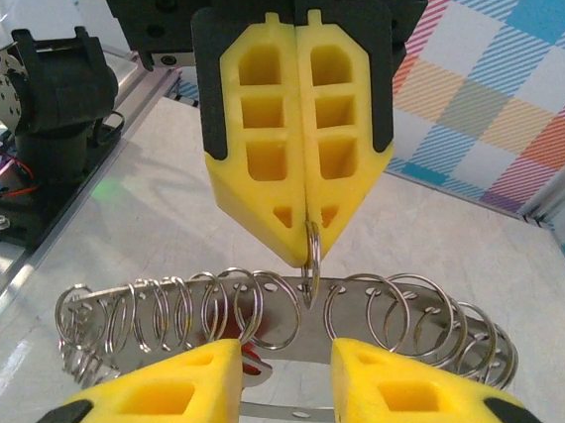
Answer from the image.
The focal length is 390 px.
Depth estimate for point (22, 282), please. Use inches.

12.6

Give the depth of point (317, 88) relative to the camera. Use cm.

9.9

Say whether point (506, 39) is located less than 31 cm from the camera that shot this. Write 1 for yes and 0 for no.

0

